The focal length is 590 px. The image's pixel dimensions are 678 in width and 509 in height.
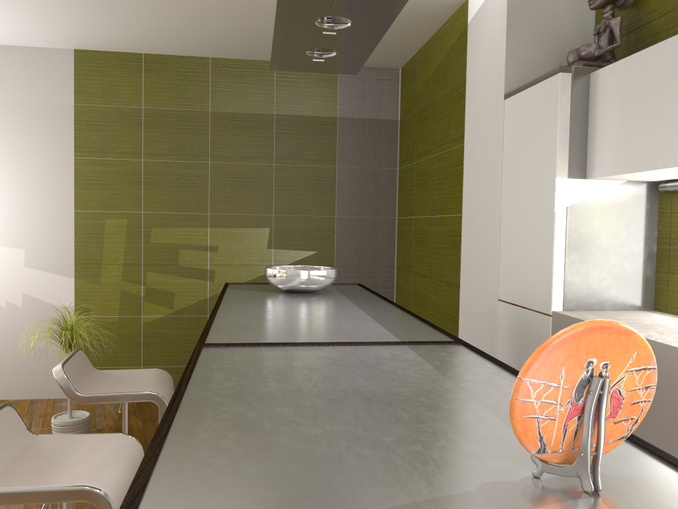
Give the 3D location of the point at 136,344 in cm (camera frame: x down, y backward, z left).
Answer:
(73, -476, 164)

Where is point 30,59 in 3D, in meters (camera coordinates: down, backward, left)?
(-1.50, -4.53, 2.38)

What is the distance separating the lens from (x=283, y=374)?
1.13 metres

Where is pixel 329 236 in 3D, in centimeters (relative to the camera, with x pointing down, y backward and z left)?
(-15, -494, 8)

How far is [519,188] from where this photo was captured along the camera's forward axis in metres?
2.74

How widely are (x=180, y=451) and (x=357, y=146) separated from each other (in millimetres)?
4361

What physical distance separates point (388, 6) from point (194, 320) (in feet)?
12.3

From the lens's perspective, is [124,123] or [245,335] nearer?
[245,335]

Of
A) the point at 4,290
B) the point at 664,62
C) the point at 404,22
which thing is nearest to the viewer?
the point at 664,62

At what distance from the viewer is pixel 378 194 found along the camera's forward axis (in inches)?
196

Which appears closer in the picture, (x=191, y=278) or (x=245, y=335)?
(x=245, y=335)

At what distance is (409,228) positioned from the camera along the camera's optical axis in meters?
4.62

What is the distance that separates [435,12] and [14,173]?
3369 millimetres

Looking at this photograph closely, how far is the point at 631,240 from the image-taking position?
2.47m

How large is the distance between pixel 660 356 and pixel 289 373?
1.25 m

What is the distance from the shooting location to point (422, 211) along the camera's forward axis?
14.1ft

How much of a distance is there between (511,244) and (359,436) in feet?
7.14

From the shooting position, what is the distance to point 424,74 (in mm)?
4277

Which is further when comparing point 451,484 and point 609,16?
point 609,16

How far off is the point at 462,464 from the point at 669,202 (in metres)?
2.13

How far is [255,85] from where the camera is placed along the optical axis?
4788mm

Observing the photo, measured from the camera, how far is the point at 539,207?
2537mm

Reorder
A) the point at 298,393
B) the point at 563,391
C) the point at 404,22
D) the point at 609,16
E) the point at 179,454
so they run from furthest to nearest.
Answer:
the point at 404,22
the point at 609,16
the point at 298,393
the point at 179,454
the point at 563,391
